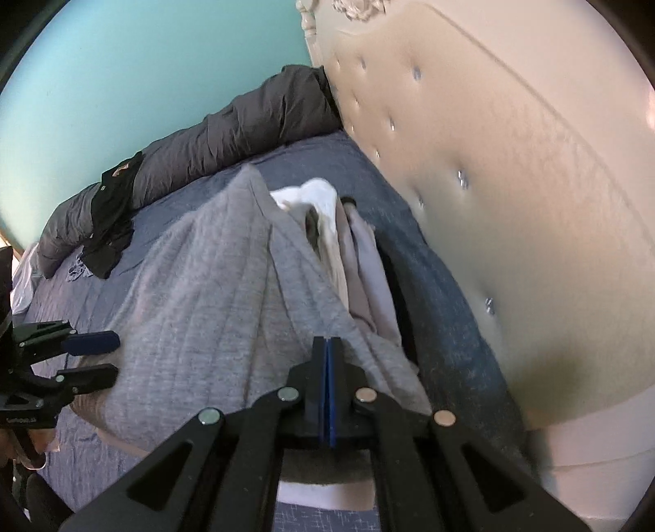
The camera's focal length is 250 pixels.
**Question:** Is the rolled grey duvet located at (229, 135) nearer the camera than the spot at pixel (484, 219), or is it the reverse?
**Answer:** the spot at pixel (484, 219)

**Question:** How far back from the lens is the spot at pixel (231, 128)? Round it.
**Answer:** about 67 centimeters

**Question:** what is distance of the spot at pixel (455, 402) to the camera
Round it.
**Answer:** about 21 centimeters

